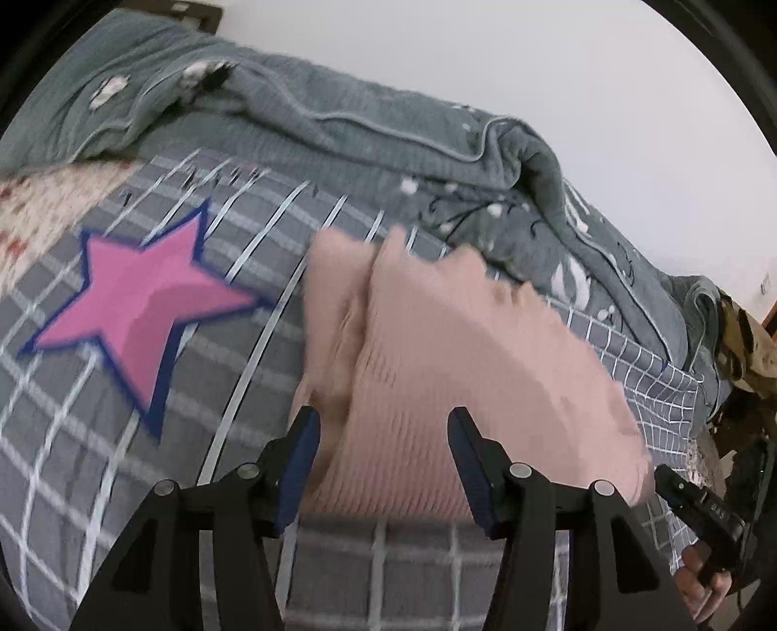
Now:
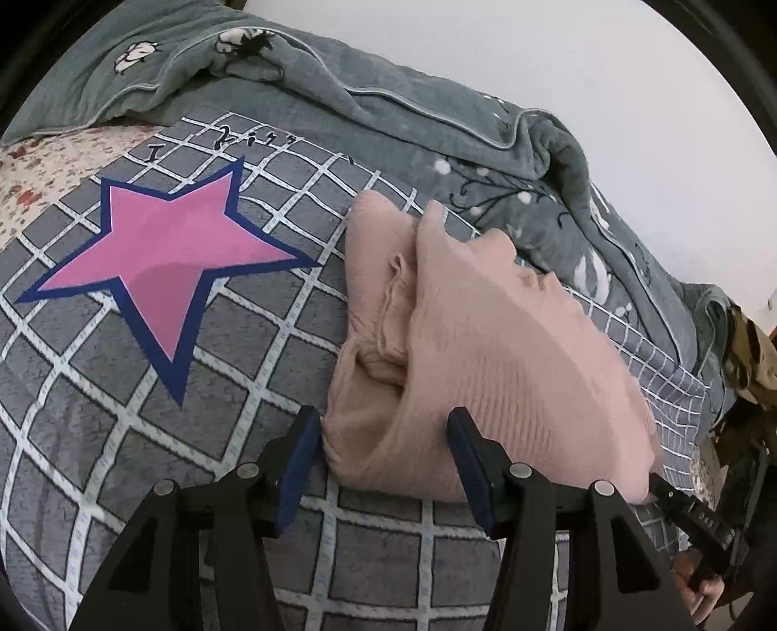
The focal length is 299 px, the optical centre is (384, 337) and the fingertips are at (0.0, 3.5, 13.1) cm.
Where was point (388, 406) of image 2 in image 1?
[336, 442]
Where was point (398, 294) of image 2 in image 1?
[349, 332]
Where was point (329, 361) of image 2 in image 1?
[286, 402]
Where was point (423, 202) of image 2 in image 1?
[389, 226]
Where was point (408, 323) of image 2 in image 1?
[356, 361]
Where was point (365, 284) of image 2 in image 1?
[320, 324]
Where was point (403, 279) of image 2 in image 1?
[354, 316]
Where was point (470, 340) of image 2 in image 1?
[420, 370]
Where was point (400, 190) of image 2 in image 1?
[365, 217]
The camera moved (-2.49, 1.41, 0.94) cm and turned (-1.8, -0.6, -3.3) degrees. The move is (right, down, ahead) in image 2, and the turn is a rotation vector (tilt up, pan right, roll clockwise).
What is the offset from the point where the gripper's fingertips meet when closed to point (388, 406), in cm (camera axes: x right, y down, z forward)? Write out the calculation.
In image 1: (336, 442)
Lens distortion: small
Without the rotation = (336, 442) rotated by (1.8, 0.6, 3.3) degrees = (334, 429)
Shift in x = 334 - 388 = -54 px
Pixels from centre = 334 - 384 = -50 px
Depth = (focal length * move right - pixels from centre * move ahead) / shift = (299 * (-2.49) - (-50) * 0.94) / (-54) = (-744.51 - (-47)) / (-54) = -697.51 / (-54) = 12.9 cm
Right of the camera = (x - centre x) * depth / focal length = (388 - 384) * 12.9 / 299 = 0.2 cm
Down from the camera = (y - centre y) * depth / focal length = (406 - 337) * 12.9 / 299 = 3.0 cm
From the fingertips = (right, down, depth) - fingertips = (0.2, 3.0, 12.9) - (0.0, 3.5, 13.1) = (0.2, -0.5, -0.2) cm
Between the fingers? yes
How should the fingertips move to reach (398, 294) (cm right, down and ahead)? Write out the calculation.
In image 1: (349, 332)
Lens distortion: small
Without the rotation = (349, 332) rotated by (1.8, 0.6, 3.3) degrees = (353, 321)
Shift in x = 353 - 398 = -45 px
Pixels from centre = 353 - 384 = -31 px
Depth = (focal length * move right - pixels from centre * move ahead) / shift = (299 * (-2.49) - (-31) * 0.94) / (-45) = (-744.51 - (-29.14)) / (-45) = -715.37 / (-45) = 15.9 cm
Right of the camera = (x - centre x) * depth / focal length = (398 - 384) * 15.9 / 299 = 0.7 cm
Down from the camera = (y - centre y) * depth / focal length = (294 - 337) * 15.9 / 299 = -2.3 cm
From the fingertips = (right, down, depth) - fingertips = (0.7, -2.3, 15.9) - (0.0, 3.5, 13.1) = (0.7, -5.8, 2.8) cm
Between the fingers? no
